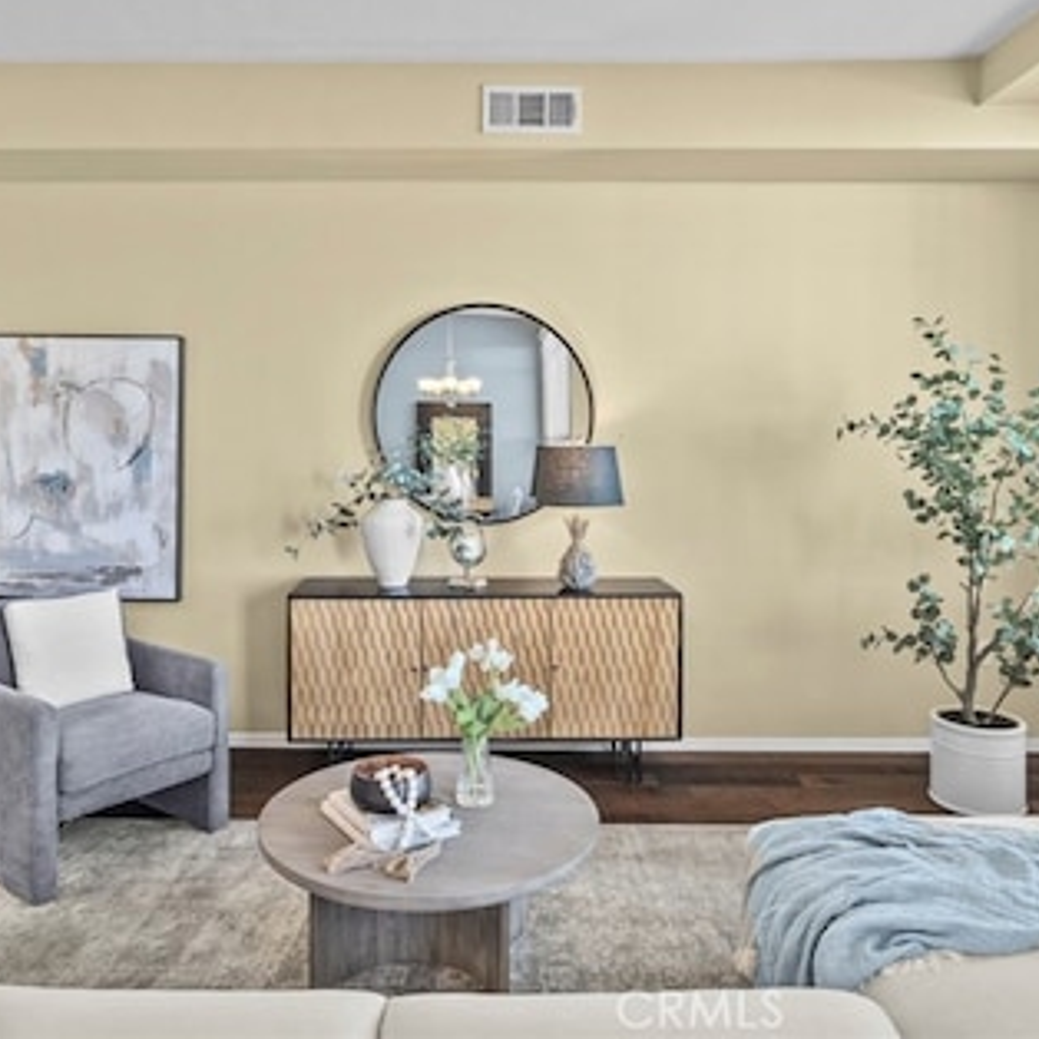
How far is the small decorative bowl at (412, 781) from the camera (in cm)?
223.2
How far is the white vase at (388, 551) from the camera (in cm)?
378.9
